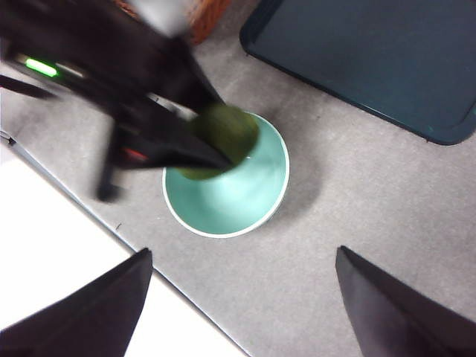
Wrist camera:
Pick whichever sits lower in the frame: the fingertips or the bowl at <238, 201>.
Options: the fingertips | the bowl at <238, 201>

the fingertips

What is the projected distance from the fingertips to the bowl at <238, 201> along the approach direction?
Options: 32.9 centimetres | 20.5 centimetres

20.5 centimetres

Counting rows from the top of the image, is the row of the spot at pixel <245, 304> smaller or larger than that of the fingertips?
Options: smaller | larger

larger

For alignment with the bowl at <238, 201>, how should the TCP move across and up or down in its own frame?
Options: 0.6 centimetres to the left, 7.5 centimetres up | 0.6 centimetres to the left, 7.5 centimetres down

0.6 centimetres to the left, 7.5 centimetres down

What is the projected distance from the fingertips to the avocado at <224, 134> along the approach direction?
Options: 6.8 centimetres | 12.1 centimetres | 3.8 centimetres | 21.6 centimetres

12.1 centimetres

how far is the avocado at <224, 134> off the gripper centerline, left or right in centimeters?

1.4 centimetres to the left.

